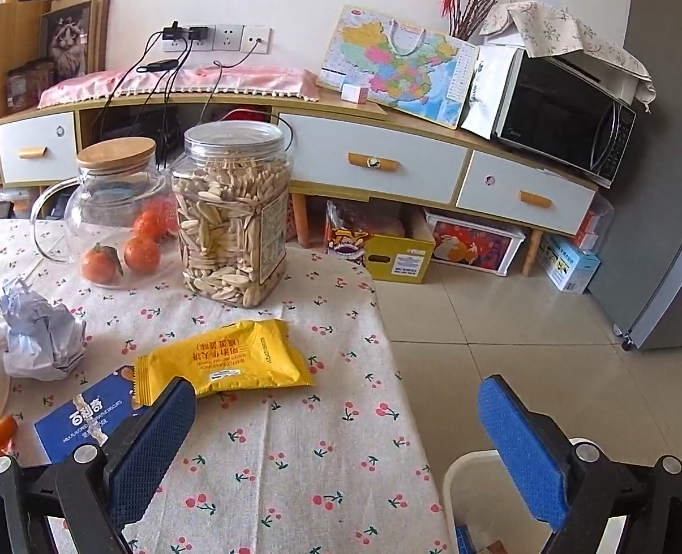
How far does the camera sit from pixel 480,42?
31.6 inches
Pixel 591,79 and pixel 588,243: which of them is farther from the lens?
pixel 588,243
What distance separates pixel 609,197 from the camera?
37.5 inches
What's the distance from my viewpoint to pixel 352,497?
7.5 inches
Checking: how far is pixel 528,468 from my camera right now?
2.8 inches
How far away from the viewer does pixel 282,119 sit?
28.9 inches
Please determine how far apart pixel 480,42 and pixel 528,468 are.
43.5 inches
